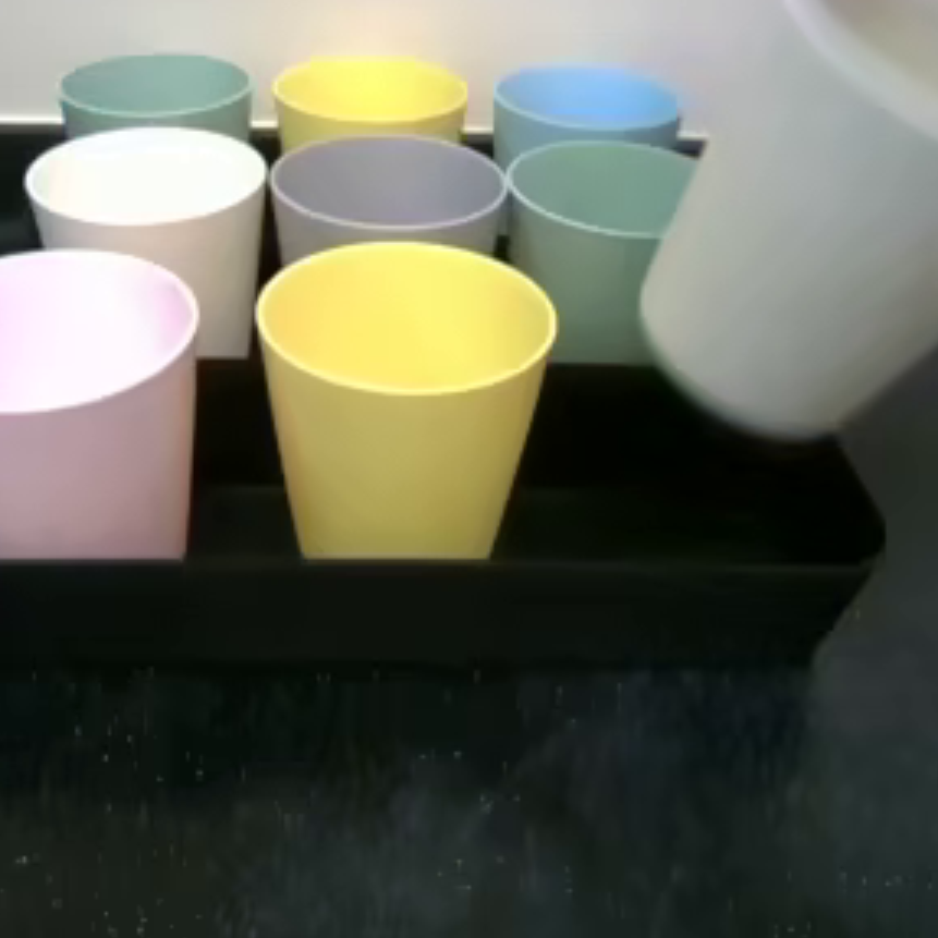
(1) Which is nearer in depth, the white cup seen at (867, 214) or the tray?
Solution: The white cup is in front.
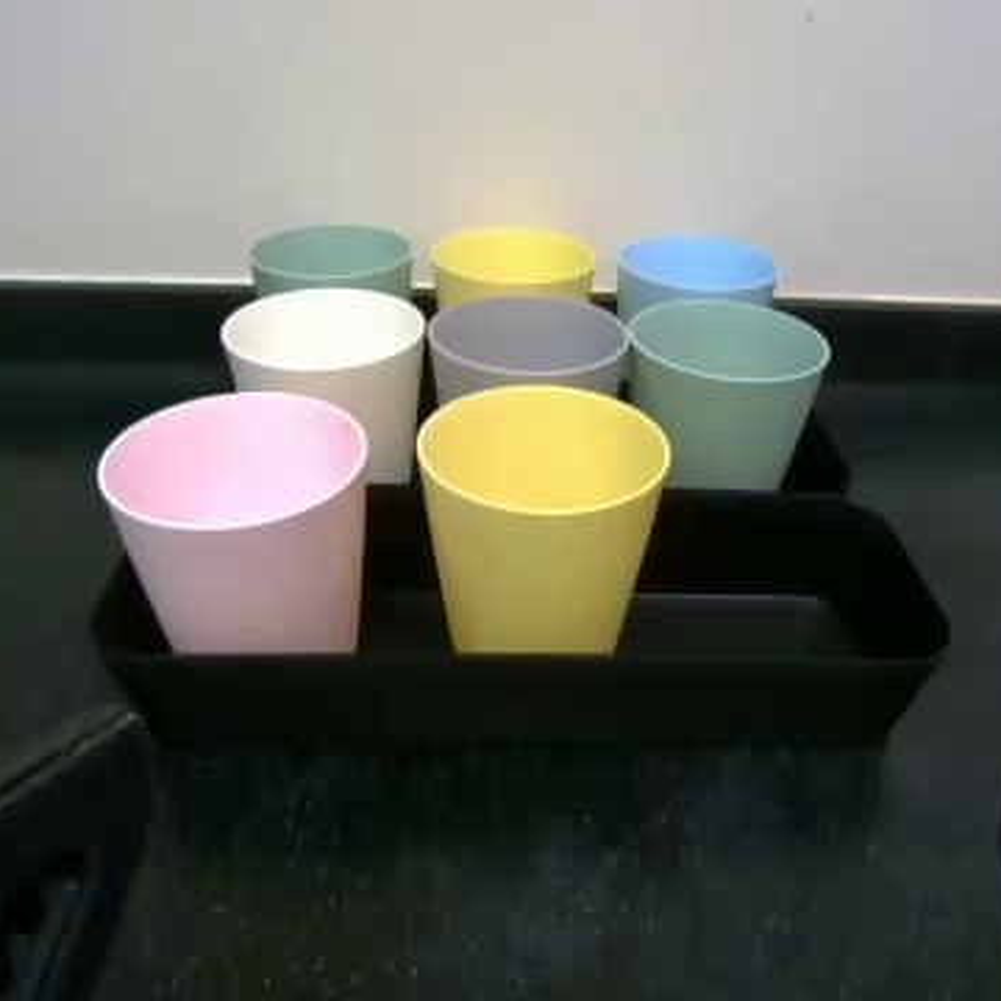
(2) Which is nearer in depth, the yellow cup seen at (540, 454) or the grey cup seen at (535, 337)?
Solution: The yellow cup is in front.
